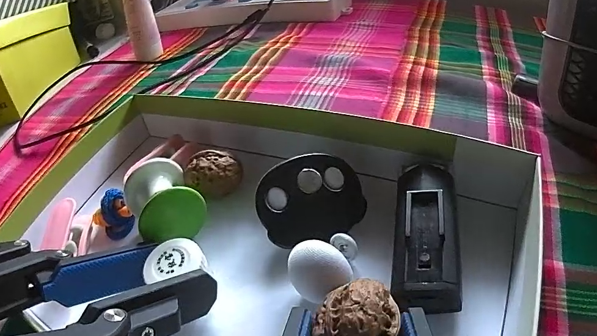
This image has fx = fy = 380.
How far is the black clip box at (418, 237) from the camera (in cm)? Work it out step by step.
True size ≈ 2.4 cm
Edge pixels: (394, 237), (458, 237)
Apparent size = 458 - 394 = 64 px
Depth = focal length × true size / apparent size = 380 × 2.4 / 64 = 14.2 cm
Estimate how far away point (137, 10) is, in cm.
28.8
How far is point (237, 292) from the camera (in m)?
0.149
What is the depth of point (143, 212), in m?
0.140
